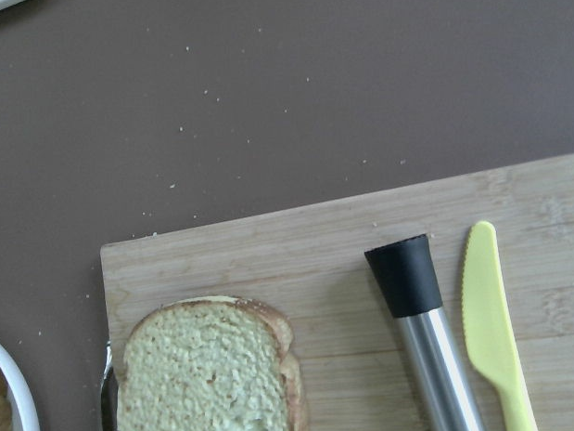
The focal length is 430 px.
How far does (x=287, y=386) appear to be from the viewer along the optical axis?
0.22 metres

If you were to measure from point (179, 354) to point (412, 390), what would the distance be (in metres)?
0.13

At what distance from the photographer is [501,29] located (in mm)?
240

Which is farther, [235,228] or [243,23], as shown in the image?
[243,23]

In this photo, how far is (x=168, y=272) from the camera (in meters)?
0.27

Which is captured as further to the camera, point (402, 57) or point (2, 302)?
point (2, 302)

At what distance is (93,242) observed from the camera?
0.31 meters

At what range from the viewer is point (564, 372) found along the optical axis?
201mm

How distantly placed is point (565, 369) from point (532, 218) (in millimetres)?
73

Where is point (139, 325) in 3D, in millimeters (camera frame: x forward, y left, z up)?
(251, 86, -64)

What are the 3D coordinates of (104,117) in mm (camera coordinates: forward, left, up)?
(318, 135, 72)

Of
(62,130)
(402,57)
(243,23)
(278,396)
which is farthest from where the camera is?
(62,130)

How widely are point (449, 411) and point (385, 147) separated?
0.14m

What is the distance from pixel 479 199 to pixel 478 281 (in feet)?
0.14

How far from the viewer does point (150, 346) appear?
0.25 meters

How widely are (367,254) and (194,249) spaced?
0.11 m

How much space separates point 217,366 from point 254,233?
7.7 cm

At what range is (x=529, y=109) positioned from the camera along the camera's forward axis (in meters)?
0.23

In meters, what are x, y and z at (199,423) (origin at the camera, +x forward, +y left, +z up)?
(0.236, 0.048, -0.114)

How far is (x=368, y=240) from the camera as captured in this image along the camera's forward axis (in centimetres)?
23.4

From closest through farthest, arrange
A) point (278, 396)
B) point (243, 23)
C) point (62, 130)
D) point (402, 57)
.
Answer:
point (278, 396), point (402, 57), point (243, 23), point (62, 130)

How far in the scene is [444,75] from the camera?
24.7 centimetres

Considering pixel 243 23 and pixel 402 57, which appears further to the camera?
pixel 243 23
